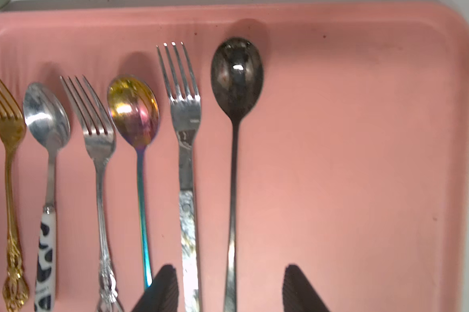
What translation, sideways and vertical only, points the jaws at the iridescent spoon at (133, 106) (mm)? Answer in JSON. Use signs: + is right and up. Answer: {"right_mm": -72, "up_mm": 11}
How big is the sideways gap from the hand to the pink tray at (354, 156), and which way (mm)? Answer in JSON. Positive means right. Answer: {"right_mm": 91}
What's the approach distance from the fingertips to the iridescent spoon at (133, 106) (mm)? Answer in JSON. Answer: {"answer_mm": 121}
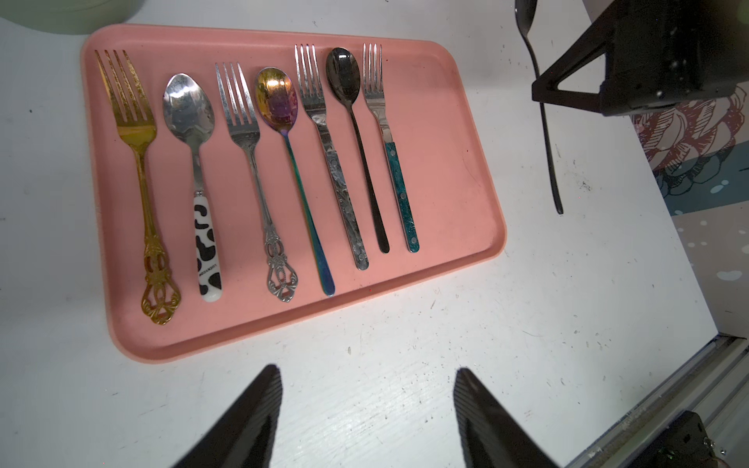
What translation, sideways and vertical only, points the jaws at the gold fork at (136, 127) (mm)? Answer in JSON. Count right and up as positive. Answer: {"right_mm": -197, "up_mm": 60}
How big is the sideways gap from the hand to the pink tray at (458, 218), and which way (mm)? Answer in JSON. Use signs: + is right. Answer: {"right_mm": 106}
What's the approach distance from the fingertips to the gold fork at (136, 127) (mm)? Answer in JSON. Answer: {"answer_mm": 171}
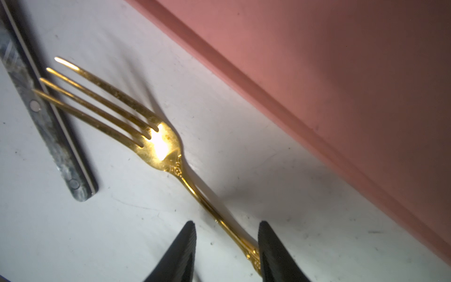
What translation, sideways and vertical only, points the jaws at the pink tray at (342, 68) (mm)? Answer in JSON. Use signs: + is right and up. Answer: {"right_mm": 60, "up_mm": 82}
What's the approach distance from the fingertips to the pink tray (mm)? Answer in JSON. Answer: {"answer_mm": 27}
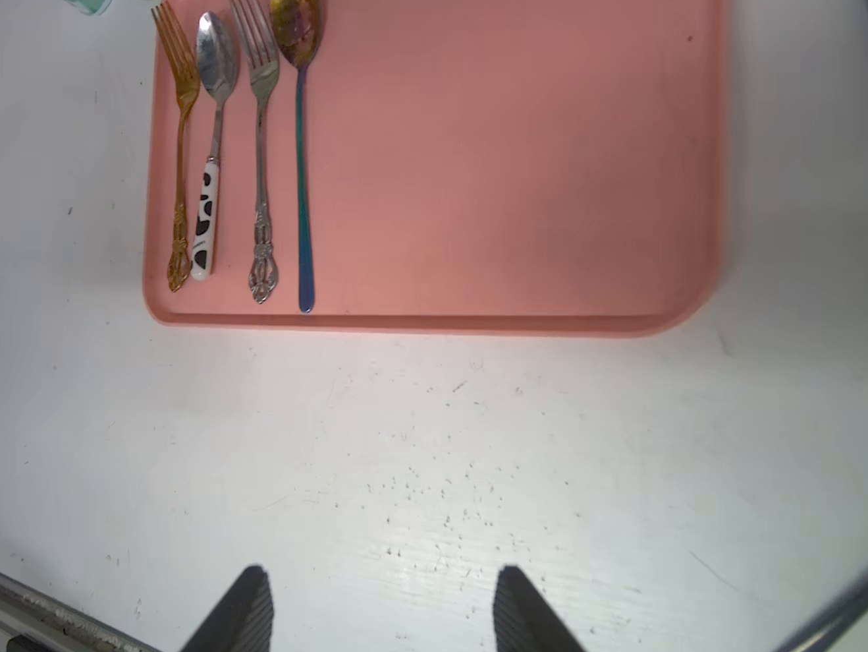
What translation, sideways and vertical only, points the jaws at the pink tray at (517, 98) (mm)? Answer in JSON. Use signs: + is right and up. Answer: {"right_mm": 72, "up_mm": 88}
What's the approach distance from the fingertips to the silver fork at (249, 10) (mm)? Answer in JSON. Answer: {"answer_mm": 320}
